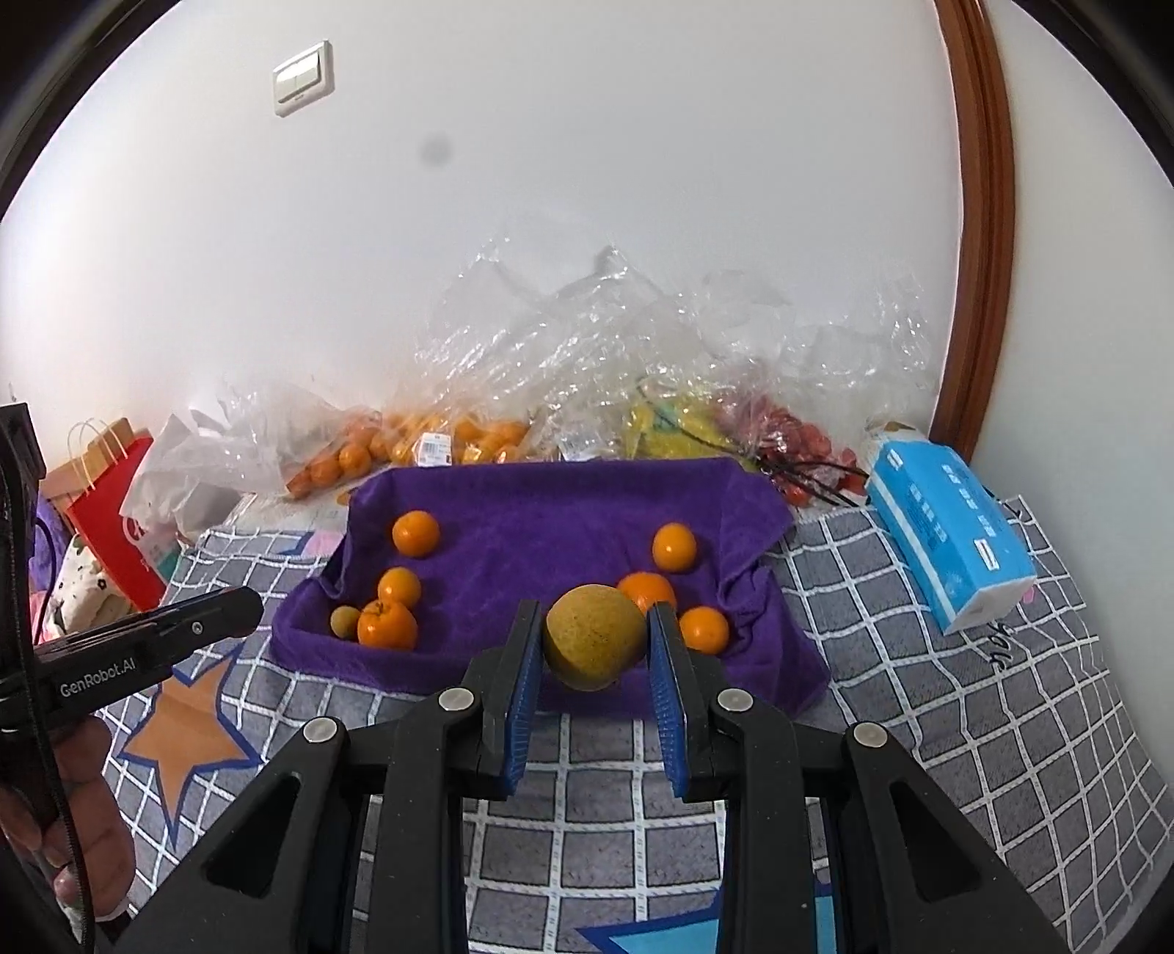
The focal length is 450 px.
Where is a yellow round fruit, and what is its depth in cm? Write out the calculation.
Location: (596, 634)
Endpoints: (552, 670), (631, 600)
Size in pixels = √((631 - 552)² + (670 - 600)²) = 106 px
Real size ≈ 2.7 cm
Distance = focal length · real size / size in pixels = 450 · 2.7 / 106 = 11.5 cm
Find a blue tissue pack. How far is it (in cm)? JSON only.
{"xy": [972, 568], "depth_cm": 21.7}
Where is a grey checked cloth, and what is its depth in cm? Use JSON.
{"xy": [637, 846], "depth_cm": 17.9}
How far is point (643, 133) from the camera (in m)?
0.342
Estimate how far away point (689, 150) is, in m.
0.349
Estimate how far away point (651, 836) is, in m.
0.183
